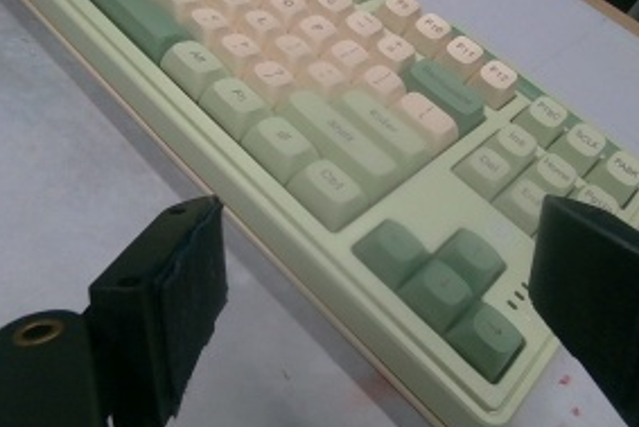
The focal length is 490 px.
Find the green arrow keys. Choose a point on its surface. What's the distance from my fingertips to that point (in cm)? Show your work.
Where the fingertips would meet: at (378, 243), depth ≈ 11.2 cm
Green arrow keys: at (443, 283), depth ≈ 14.6 cm
Forward = object depth − fingertip depth = 14.6 − 11.2 = 3.4 cm
Right of the fingertips ≈ 2.2 cm
Down from the fingertips ≈ 1.4 cm
Distance = √(forward² + right² + down²) = √(3.4² + 2.2² + 1.4²) = 4.3 cm
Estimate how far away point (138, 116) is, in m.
0.186
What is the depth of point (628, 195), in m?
0.196
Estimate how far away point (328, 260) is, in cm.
15.2
